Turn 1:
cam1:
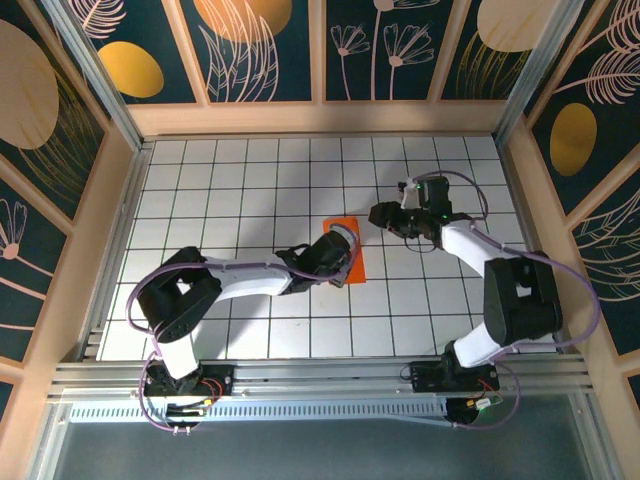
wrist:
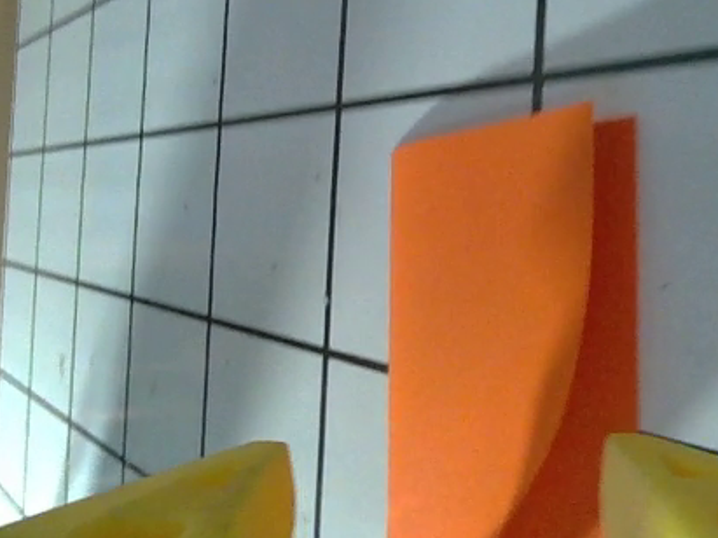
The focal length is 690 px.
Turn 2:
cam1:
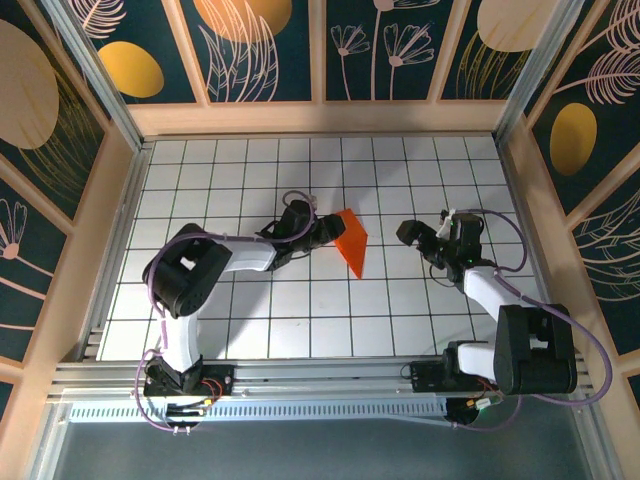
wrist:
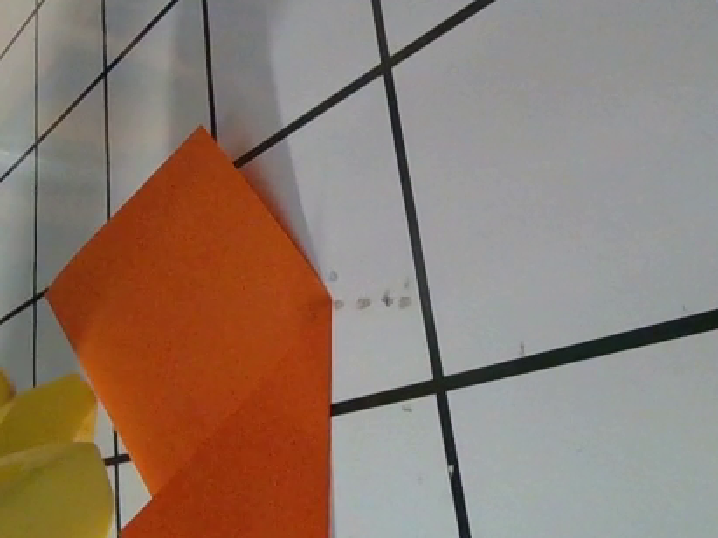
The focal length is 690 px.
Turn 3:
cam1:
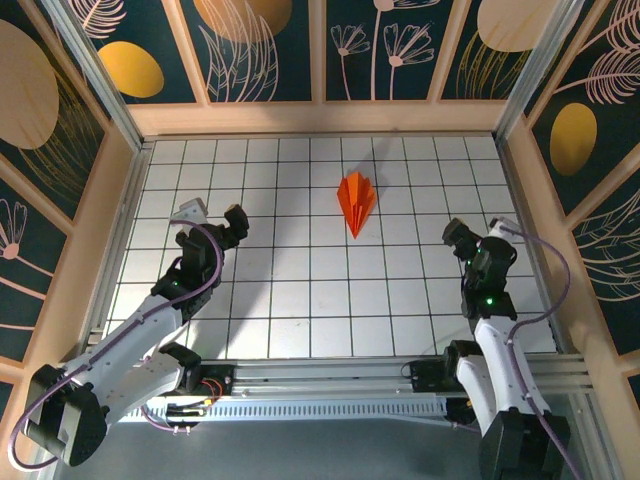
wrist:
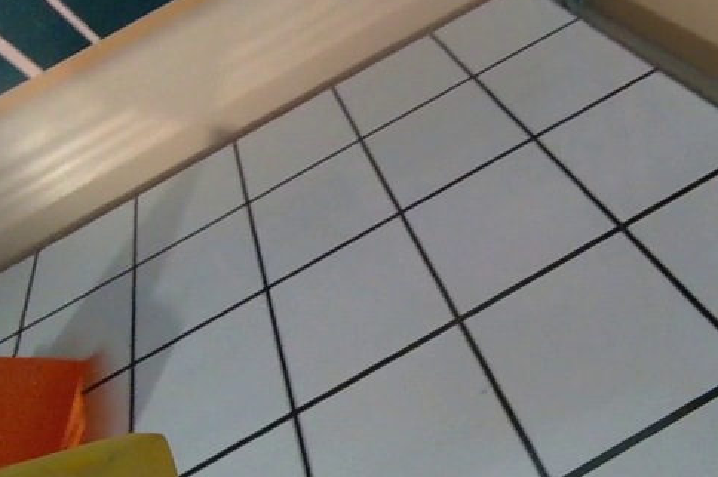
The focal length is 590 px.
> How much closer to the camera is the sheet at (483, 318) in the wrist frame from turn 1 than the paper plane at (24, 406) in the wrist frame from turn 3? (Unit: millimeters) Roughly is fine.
119
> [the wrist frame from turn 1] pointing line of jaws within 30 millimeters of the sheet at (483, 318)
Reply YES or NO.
NO
